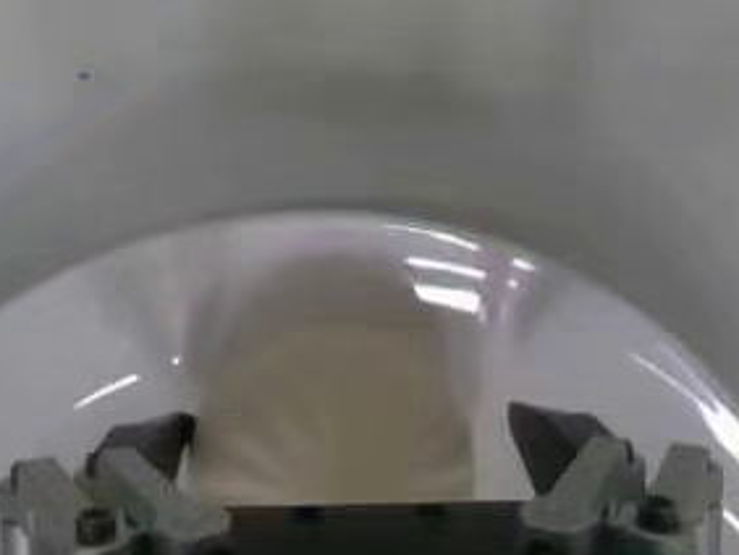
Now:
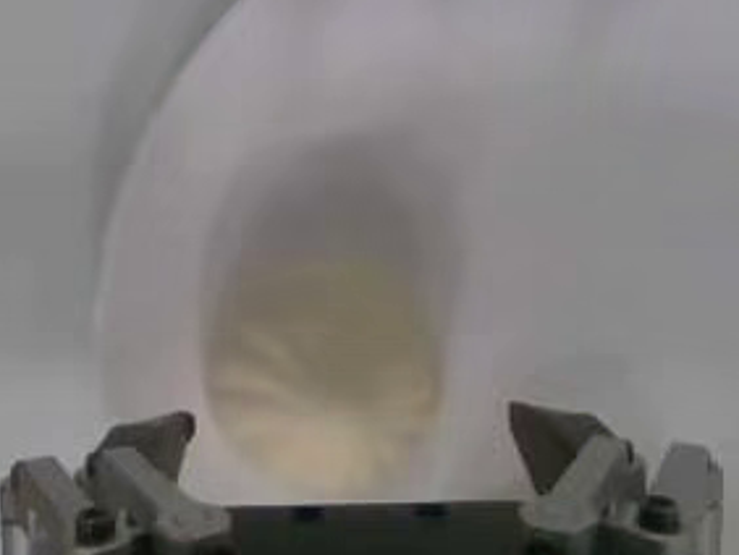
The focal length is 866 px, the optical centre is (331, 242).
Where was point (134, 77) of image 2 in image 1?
out of view
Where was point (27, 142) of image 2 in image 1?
out of view
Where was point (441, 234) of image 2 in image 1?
out of view
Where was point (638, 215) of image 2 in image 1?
out of view
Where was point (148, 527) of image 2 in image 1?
on the gripper
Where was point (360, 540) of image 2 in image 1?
on the gripper
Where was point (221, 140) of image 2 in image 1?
out of view
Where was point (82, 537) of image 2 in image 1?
on the gripper
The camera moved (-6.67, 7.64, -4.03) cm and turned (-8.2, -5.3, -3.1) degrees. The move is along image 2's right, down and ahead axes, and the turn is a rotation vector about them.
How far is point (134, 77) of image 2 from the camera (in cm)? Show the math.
Match in image 1: out of view, so can't triangulate
Depth by eye ≈ 29.7 cm
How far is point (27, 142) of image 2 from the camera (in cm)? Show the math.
Match in image 1: out of view, so can't triangulate
Depth by eye ≈ 29.7 cm
